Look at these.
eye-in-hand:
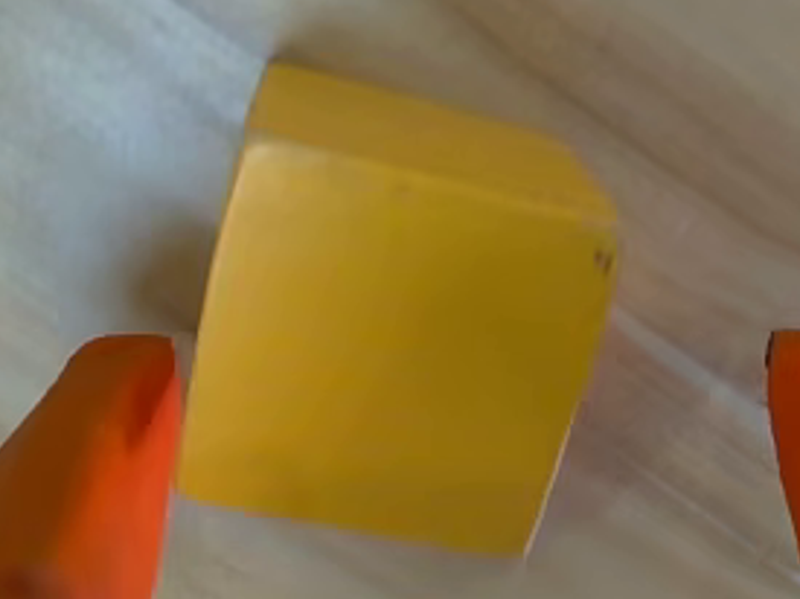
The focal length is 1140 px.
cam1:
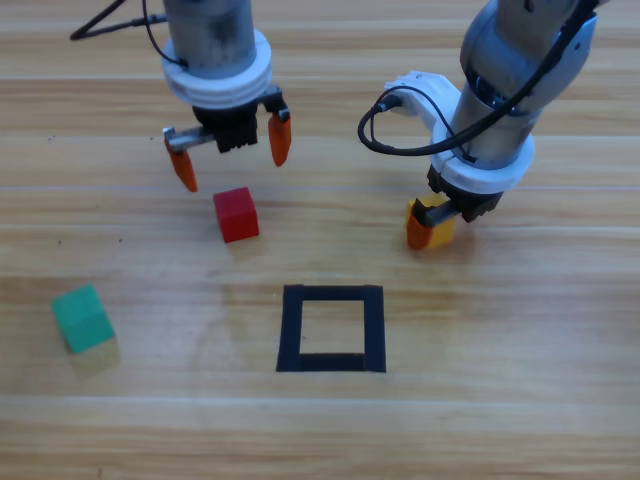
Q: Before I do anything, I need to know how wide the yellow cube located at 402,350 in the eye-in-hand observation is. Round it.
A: roughly 4 cm
